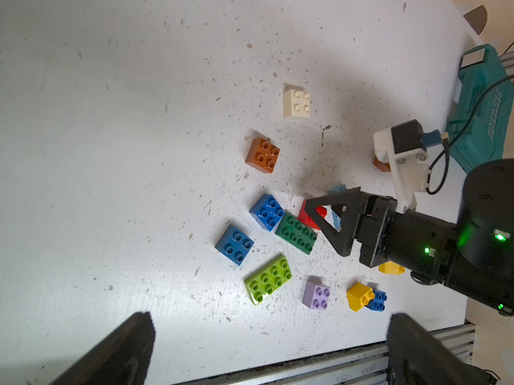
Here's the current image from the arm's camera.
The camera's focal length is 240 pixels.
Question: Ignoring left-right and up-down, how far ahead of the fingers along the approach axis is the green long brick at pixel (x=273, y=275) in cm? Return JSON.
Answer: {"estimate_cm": 17.4}

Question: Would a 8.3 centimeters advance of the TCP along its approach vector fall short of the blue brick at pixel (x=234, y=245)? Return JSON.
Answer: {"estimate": true}

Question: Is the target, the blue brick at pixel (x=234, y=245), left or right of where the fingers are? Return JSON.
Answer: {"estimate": "left"}

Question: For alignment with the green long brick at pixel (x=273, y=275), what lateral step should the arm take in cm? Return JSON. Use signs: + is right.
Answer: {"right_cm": 0.3}

